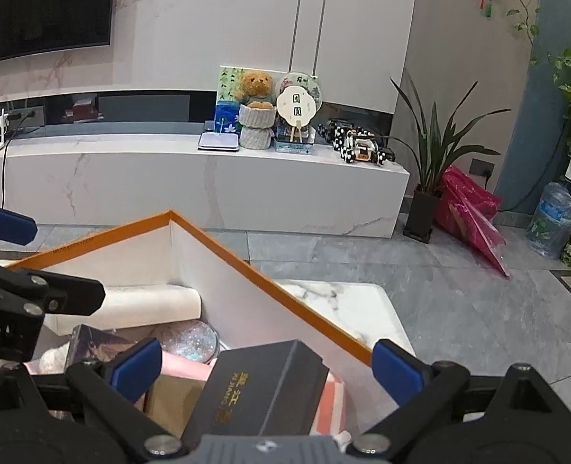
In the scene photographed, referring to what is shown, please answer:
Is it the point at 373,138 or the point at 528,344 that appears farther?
the point at 373,138

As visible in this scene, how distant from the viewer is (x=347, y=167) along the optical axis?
1299 millimetres

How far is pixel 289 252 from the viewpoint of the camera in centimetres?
128.5

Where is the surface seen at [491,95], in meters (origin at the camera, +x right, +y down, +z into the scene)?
(1.046, -0.707, 1.488)

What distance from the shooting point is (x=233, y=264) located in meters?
0.285

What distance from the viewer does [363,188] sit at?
1355 mm

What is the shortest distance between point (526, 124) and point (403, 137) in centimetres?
82.2

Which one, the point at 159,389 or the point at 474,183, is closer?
the point at 159,389

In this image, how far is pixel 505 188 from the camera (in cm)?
177.4

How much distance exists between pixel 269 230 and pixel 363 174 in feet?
1.387

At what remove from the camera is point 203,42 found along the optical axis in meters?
1.221

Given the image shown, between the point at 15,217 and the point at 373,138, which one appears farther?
the point at 373,138

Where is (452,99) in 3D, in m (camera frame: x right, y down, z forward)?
(0.798, -0.642, 1.480)

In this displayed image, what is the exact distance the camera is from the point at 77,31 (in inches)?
39.51

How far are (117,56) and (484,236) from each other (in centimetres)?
169.5

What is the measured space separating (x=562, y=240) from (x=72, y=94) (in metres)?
2.571

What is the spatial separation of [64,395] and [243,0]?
144.3 centimetres

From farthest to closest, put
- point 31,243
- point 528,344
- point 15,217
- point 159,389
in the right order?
point 31,243 → point 528,344 → point 159,389 → point 15,217

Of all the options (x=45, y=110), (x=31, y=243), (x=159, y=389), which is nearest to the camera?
(x=159, y=389)

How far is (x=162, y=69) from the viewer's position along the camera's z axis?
49.05 inches

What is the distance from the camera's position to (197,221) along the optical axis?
1.315 metres

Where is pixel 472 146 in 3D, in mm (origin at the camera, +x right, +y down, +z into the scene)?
(694, -325, 1163)

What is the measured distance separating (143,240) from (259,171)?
96.1 centimetres
